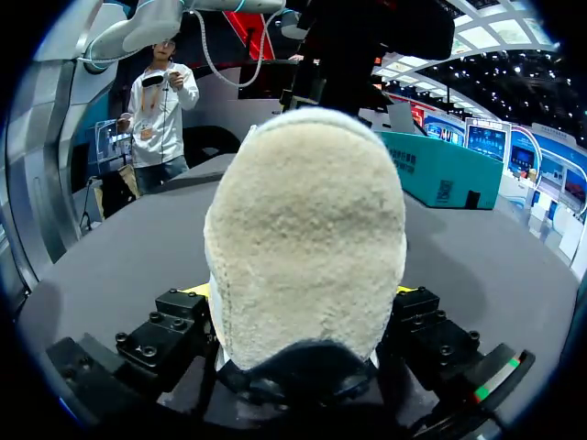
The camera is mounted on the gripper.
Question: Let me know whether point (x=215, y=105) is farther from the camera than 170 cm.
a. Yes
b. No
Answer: a

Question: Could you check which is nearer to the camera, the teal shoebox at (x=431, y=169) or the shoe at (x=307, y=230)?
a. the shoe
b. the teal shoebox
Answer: a

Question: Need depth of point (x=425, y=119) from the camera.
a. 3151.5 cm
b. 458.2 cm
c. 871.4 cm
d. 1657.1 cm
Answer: b

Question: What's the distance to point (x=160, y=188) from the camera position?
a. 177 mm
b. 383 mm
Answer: b

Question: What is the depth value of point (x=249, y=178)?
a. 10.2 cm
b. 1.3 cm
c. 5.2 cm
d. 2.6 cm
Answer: c

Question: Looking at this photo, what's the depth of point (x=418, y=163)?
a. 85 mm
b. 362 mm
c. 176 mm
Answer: b

